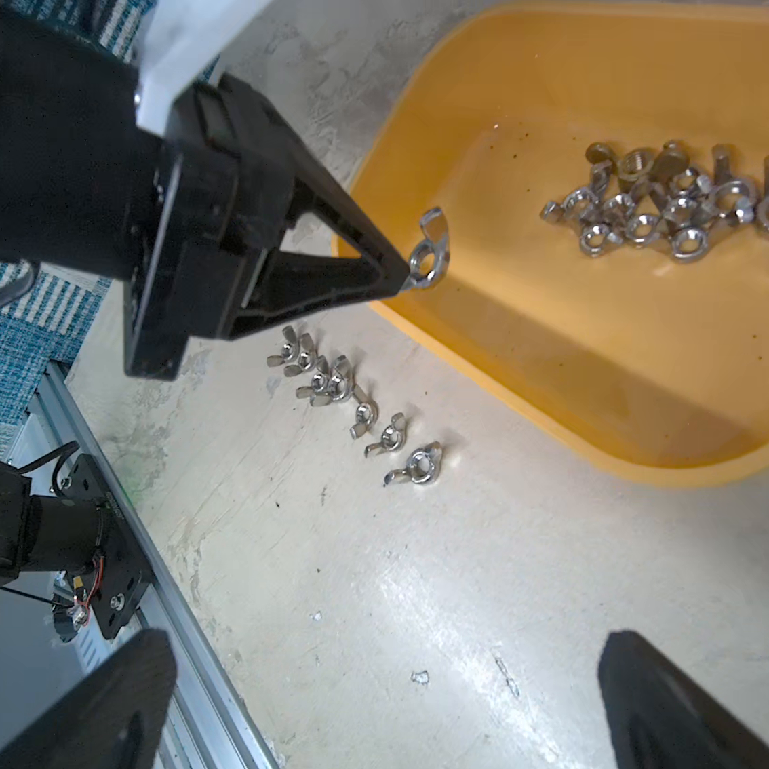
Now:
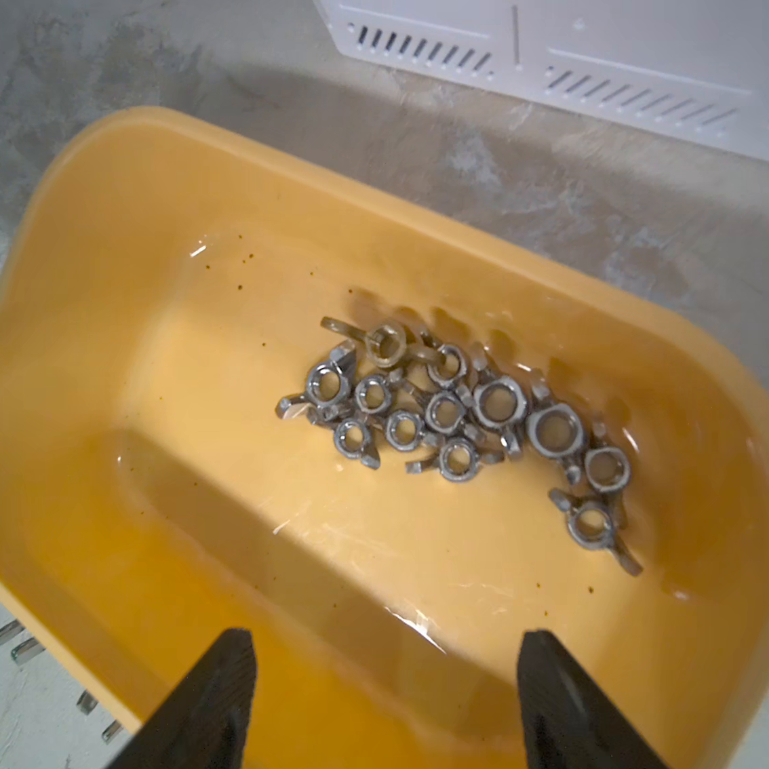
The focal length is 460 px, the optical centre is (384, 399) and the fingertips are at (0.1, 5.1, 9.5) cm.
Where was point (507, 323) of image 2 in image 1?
[740, 132]
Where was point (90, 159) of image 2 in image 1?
[452, 49]
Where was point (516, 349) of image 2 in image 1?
[742, 156]
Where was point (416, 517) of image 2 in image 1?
[645, 293]
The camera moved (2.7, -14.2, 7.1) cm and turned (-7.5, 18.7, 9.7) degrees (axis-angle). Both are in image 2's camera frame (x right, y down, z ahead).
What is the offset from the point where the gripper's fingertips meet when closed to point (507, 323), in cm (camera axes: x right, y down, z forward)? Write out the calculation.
In image 1: (740, 132)
Lens distortion: small
Corrected for the turn = (740, 132) rotated by (7.5, -18.7, -9.7) degrees = (515, 55)
Shift in y = 55 − 323 = -268 px
Pixels from centre = 55 − 399 = -344 px
Depth = (focal length × move down − pixels from centre × move ahead) / shift = (460 × (-14.2) − (-344) × 7.1) / (-268) = (-6532 − (-2442.4)) / (-268) = -4089.6 / (-268) = 15.3 cm
Right of the camera = (x − centre x) × depth / focal length = (507 − 384) × 15.3 / 460 = 4.1 cm
Down from the camera = (y − centre y) × depth / focal length = (323 − 399) × 15.3 / 460 = -2.5 cm
From the fingertips = (right, down, depth) − fingertips = (4.1, -2.5, 15.3) − (0.1, 5.1, 9.5) = (4.0, -7.6, 5.8) cm
Would closing now pinch that exact spot? no
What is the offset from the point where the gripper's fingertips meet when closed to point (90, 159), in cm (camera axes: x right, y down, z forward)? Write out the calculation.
In image 1: (452, 49)
Lens distortion: small, but non-square pixels can throw off triangulation
Estimated depth ≈ 16.1 cm
Right of the camera ≈ -10.3 cm
Down from the camera ≈ -7.9 cm
From the fingertips = (right, down, depth) − fingertips = (-10.3, -7.9, 16.1) − (0.1, 5.1, 9.5) = (-10.4, -13.0, 6.6) cm
Would closing now pinch that exact spot? no
